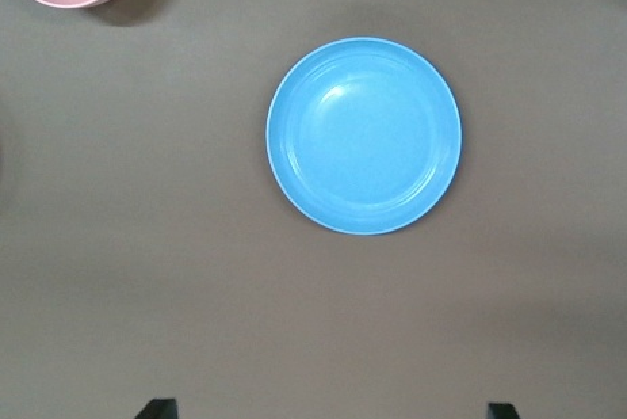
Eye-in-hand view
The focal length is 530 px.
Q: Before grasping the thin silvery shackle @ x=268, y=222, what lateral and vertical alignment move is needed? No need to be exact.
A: thin silvery shackle not found
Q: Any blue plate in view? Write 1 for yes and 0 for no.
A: 1
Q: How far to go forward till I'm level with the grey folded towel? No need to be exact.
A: grey folded towel not visible
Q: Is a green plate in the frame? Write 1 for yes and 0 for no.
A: 0
